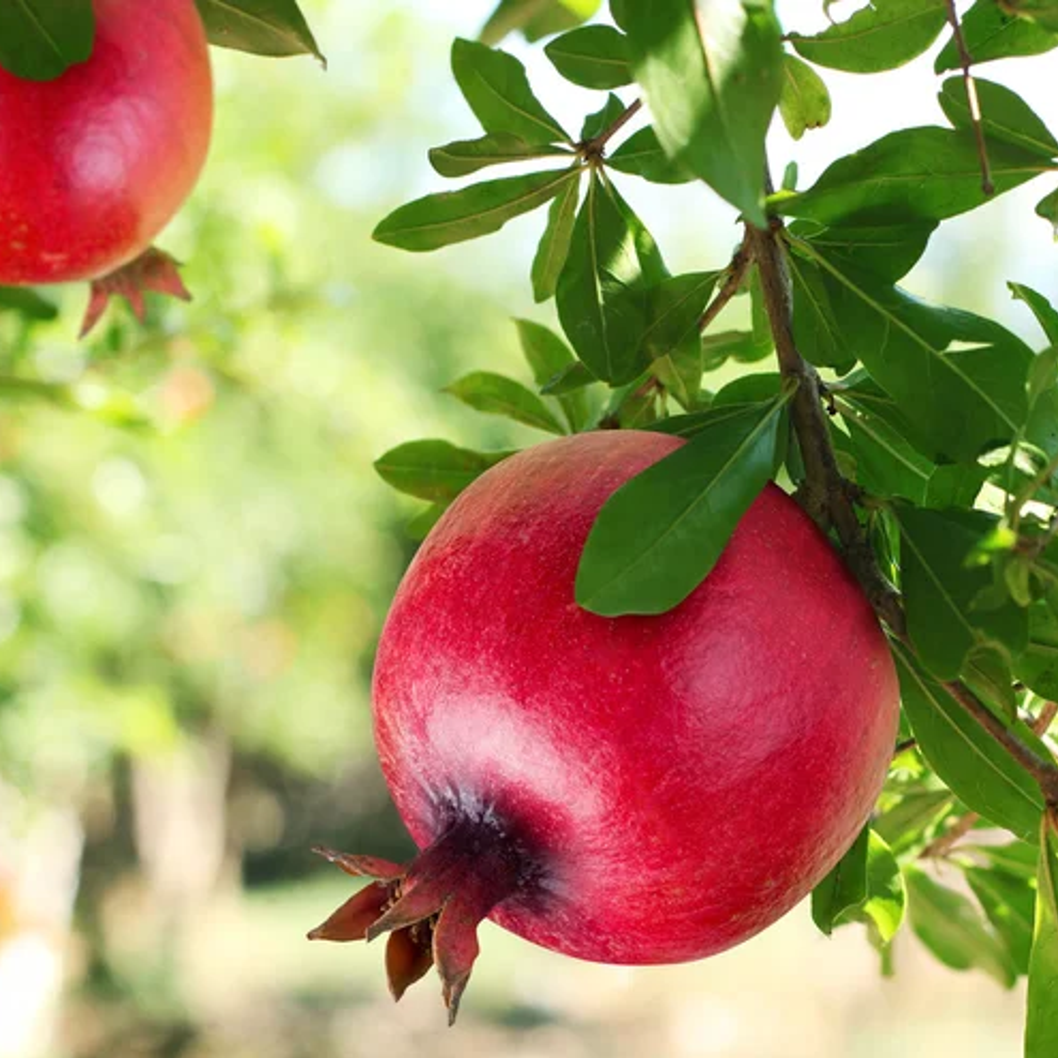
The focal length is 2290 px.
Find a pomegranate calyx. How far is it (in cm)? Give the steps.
Location: (426, 909)
Edges: (308, 937), (520, 862)
Span in the image = sqrt((520 - 308)^2 + (937 - 862)^2) = 225 px
Physical span: about 3.7 cm
Distance = focal length * physical span / span in the image = 2290 * 3.7 / 225 = 37.7 cm
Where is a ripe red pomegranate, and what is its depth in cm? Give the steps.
Location: (614, 732)
Edges: (310, 937), (870, 612)
Span in the image = sqrt((870 - 310)^2 + (937 - 612)^2) = 647 px
Physical span: about 10.5 cm
Distance = focal length * physical span / span in the image = 2290 * 10.5 / 647 = 37.2 cm
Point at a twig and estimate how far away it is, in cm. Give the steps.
Location: (817, 432)
Edges: (753, 227), (898, 633)
Span in the image = sqrt((898 - 753)^2 + (633 - 227)^2) = 431 px
Physical span: about 7.5 cm
Distance = focal length * physical span / span in the image = 2290 * 7.5 / 431 = 39.8 cm
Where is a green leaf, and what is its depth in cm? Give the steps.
Location: (911, 178)
Edges: (772, 204), (1039, 157)
Span in the image = sqrt((1039 - 772)^2 + (204 - 157)^2) = 271 px
Physical span: about 4.7 cm
Distance = focal length * physical span / span in the image = 2290 * 4.7 / 271 = 39.7 cm
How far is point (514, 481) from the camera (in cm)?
38.8
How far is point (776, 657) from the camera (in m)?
0.368
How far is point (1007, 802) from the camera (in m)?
0.402
